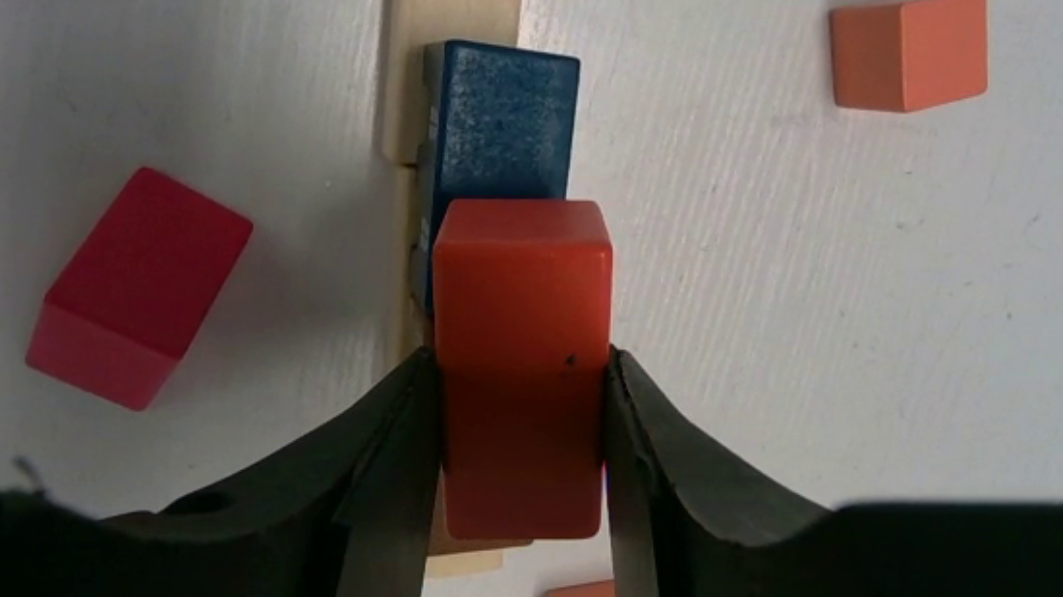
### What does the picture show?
A dark gripper holds a red-orange block above a whitish surface, with a dark blue block, pale wooden pieces and other red and orange blocks around it.

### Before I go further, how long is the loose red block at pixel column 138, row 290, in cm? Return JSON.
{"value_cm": 5.6}

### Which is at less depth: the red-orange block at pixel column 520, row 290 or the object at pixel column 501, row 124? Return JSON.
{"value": "red-orange block"}

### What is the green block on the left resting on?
That block is red; it's on a whitish surface.

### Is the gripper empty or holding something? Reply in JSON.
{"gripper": "holding something"}

